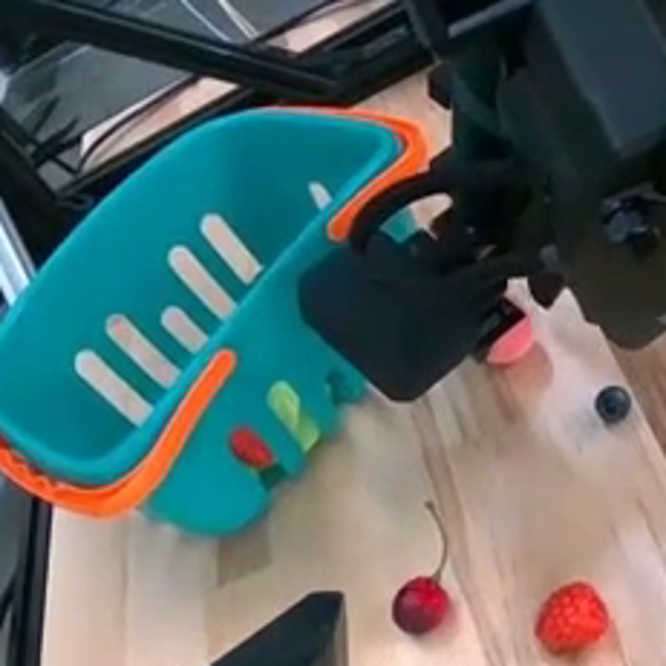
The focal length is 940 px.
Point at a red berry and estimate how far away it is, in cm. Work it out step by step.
Position in the image: (572, 621)
Endpoints: (536, 636), (603, 602)
Apparent span = √((603 - 536)² + (636 - 602)²) = 75 px
Real span ≈ 2.8 cm
Depth = focal length · real span / apparent span = 940 · 2.8 / 75 = 35.1 cm
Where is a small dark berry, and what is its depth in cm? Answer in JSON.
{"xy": [609, 405], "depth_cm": 40.6}
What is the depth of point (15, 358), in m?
0.464
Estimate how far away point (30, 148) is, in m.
0.664
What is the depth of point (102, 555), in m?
0.491
